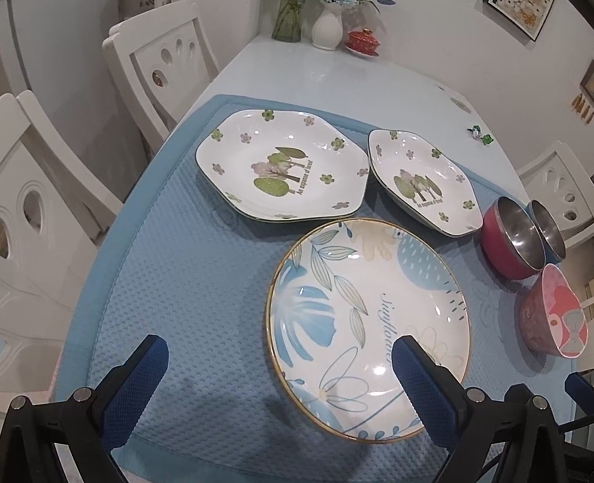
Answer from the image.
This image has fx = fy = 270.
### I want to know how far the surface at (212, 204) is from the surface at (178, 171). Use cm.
approx. 6.5 cm

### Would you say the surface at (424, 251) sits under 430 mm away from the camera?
yes

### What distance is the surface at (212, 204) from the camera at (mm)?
approx. 263 mm

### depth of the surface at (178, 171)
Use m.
approx. 0.276 m

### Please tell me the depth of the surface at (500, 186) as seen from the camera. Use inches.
approx. 17.5 in

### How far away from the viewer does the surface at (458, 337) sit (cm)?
approx. 21.3 cm

